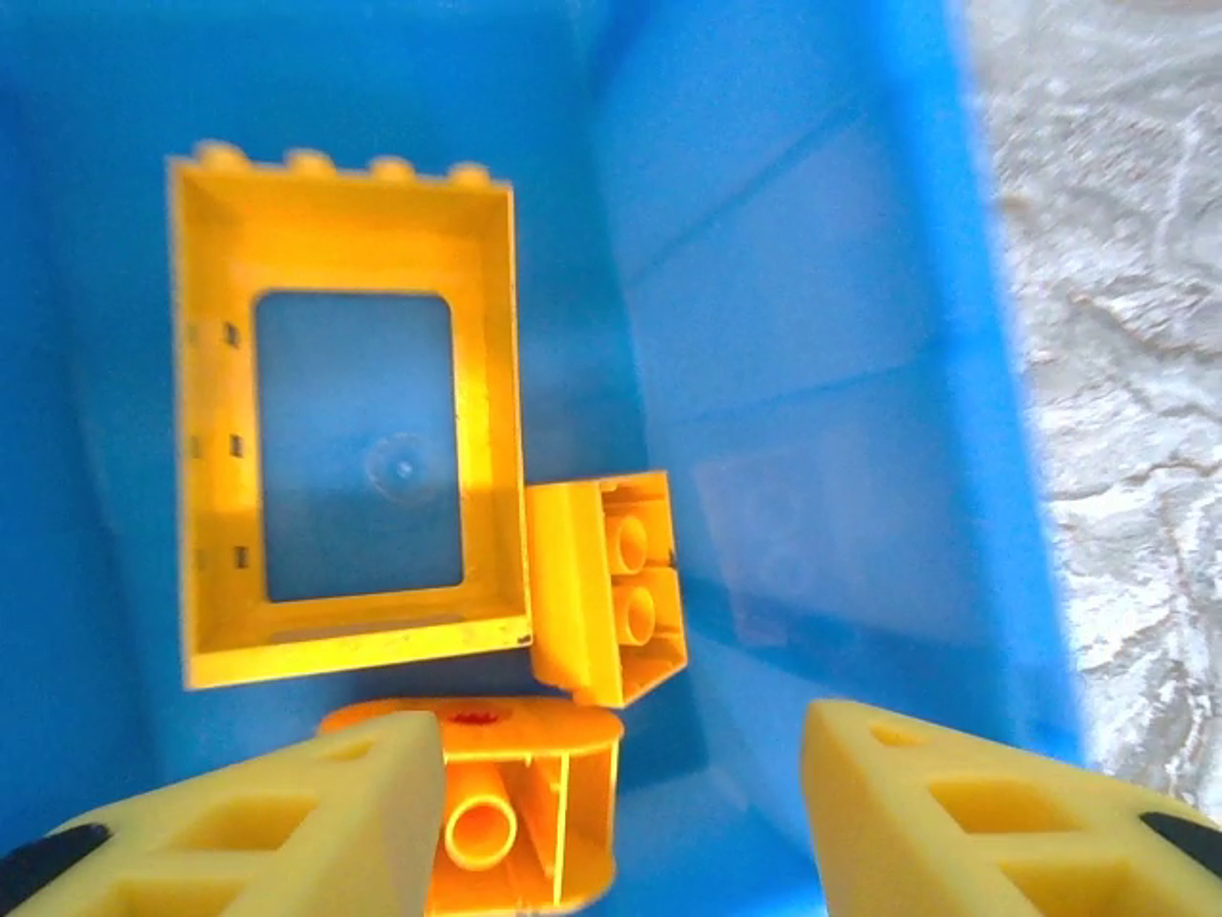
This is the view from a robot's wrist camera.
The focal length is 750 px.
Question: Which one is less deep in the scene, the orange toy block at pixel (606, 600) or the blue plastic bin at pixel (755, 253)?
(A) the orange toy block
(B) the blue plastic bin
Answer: (B) the blue plastic bin

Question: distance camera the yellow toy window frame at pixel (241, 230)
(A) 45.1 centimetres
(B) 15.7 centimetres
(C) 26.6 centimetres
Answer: (B) 15.7 centimetres

